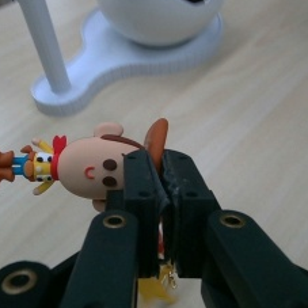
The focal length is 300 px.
distance camera to the keychain @ <75, 168> = 123 millimeters
3D distance between the spot at <190, 84> and the keychain @ <75, 168> = 204 millimeters
the spot at <209, 144> depth value = 252 millimeters
the spot at <190, 84> distance from lens = 299 millimeters
point-to-point distance the spot at <209, 144>–the spot at <90, 90> = 125 millimeters
